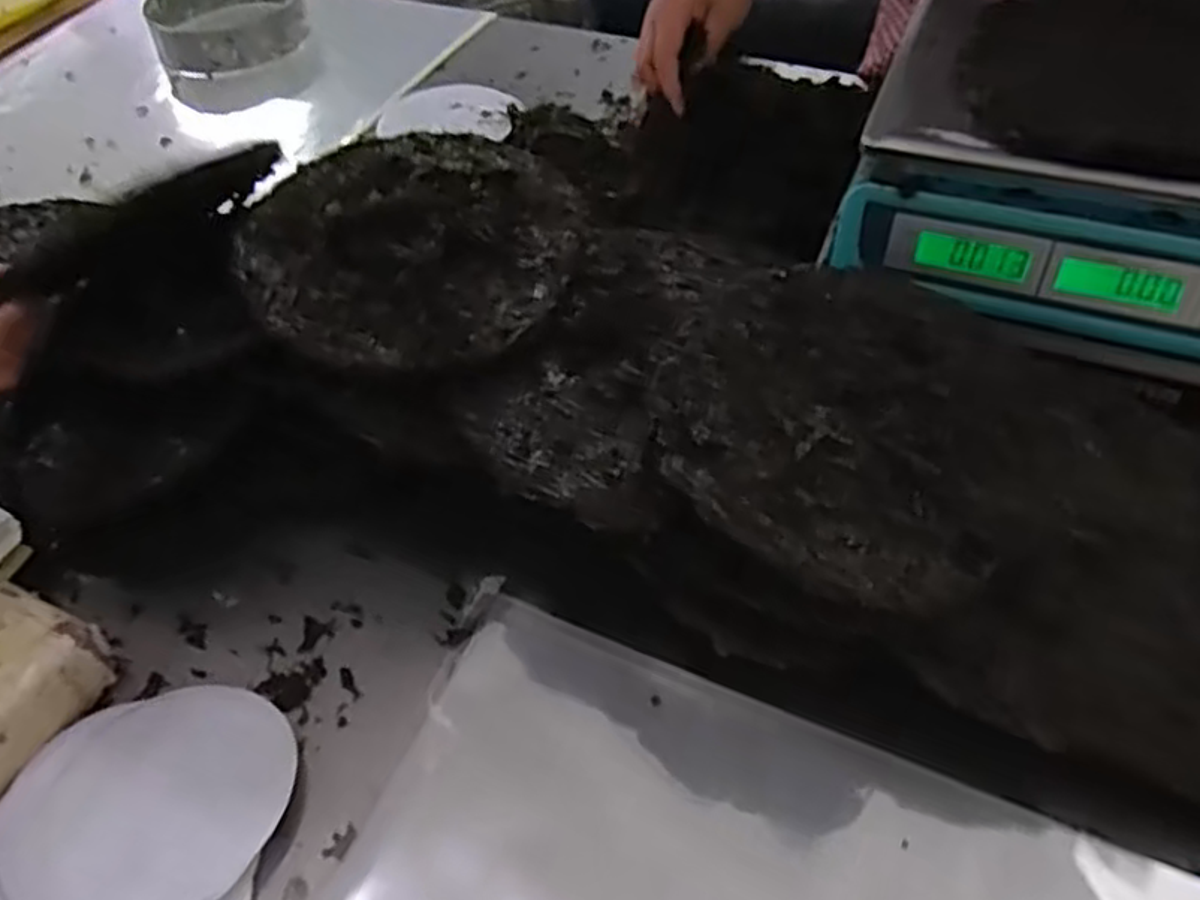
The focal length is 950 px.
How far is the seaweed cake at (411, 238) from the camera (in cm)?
54.6
